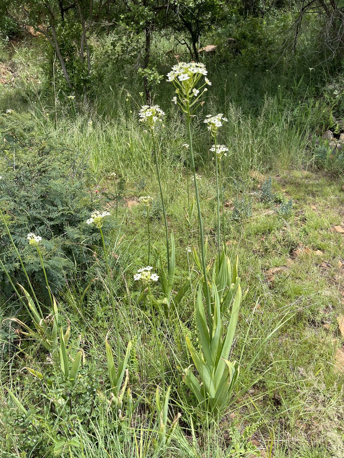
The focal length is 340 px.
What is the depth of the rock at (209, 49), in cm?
698.4
